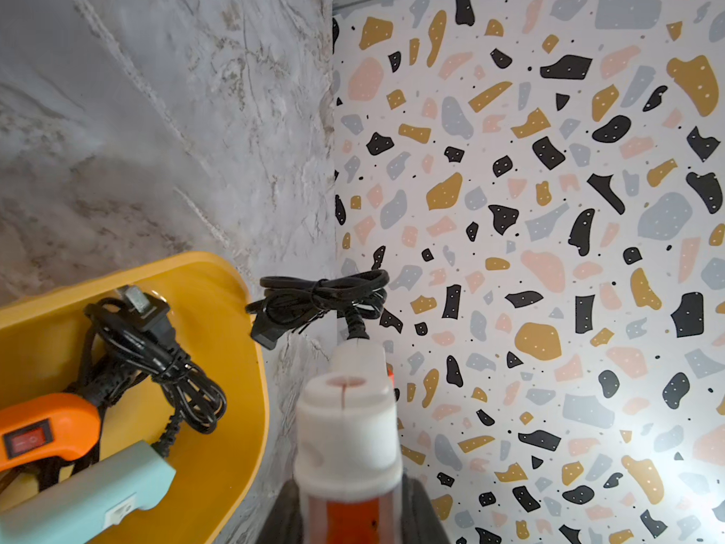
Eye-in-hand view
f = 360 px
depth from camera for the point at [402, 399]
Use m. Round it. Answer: Its depth is about 0.61 m.
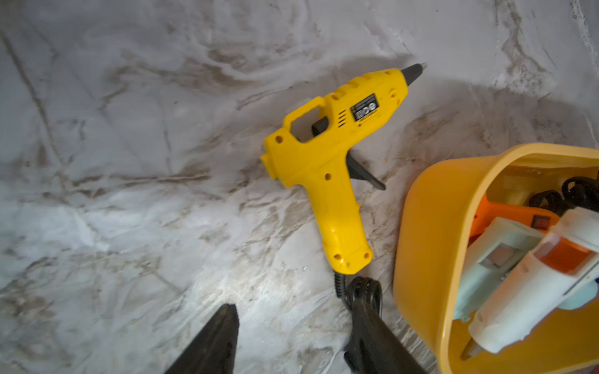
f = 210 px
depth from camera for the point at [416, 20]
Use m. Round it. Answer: Its depth is about 0.16 m.
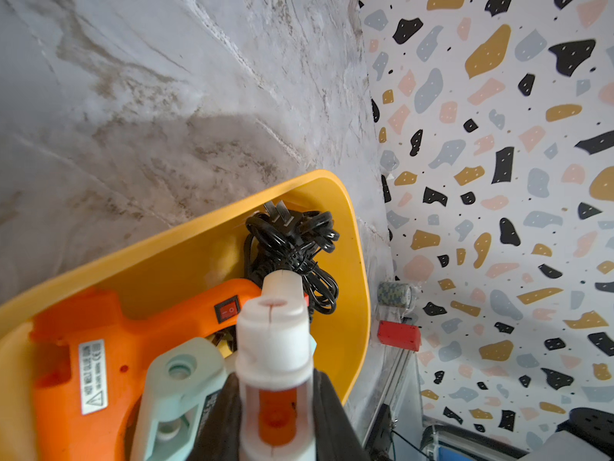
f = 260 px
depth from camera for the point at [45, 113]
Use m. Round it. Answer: Its depth is about 0.11 m.
